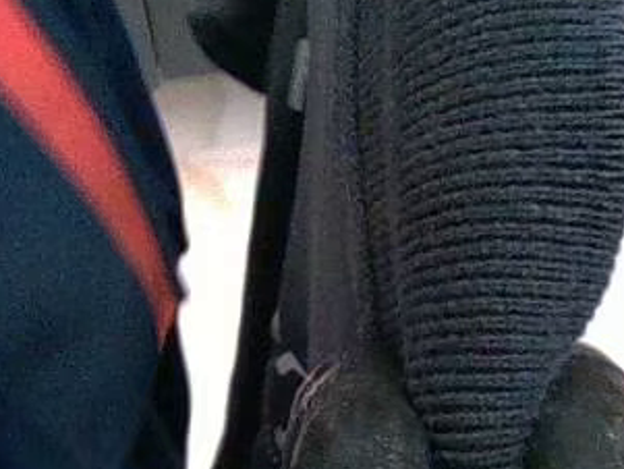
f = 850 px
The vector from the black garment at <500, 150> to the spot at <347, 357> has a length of 25 millimetres.
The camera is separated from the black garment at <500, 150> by 71 millimetres.
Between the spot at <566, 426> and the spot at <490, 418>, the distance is 6 millimetres.
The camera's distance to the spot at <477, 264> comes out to 70 millimetres.
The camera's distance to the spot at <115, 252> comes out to 220 millimetres.
